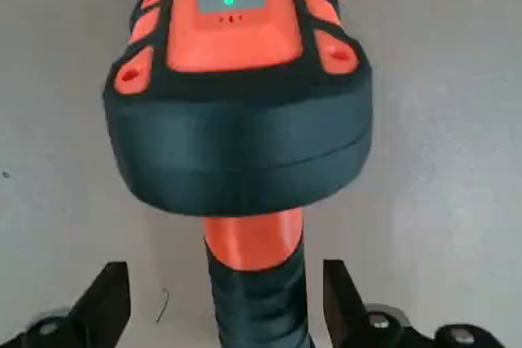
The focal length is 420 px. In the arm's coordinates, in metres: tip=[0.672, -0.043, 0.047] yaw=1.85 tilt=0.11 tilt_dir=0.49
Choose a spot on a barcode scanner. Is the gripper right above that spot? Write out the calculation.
Barcode scanner: at (239, 146)
Spot straight below the gripper: (229, 270)
Error right in the picture ≈ 0.007 m
Error up in the picture ≈ 0.063 m
Picture right, in the arm's axes = (cos(yaw), sin(yaw)) = (cos(1.85), sin(1.85)) = (-0.276, 0.961)
Picture up, in the arm's axes = (-sin(yaw), cos(yaw)) = (-0.961, -0.276)
Move = error right · picture right + error up · picture up = 0.007 · (-0.276, 0.961) + 0.063 · (-0.961, -0.276) = (-0.062, -0.011) m
New position = tip + move = (0.672, -0.043) + (-0.062, -0.011) = (0.610, -0.054) m
Distance to move = √((-0.062)² + (-0.011)²) = 0.063 m
Lined up (within 0.02 m)? 0.063 ≥ 0.02, so no
